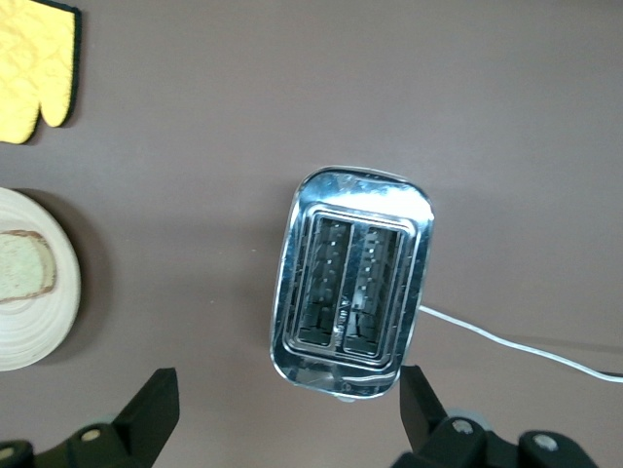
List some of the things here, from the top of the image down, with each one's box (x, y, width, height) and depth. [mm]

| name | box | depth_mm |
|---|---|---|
| yellow oven mitt | [0, 0, 81, 143] | 562 |
| white plate | [0, 187, 81, 184] | 621 |
| bread slice | [0, 230, 56, 74] | 612 |

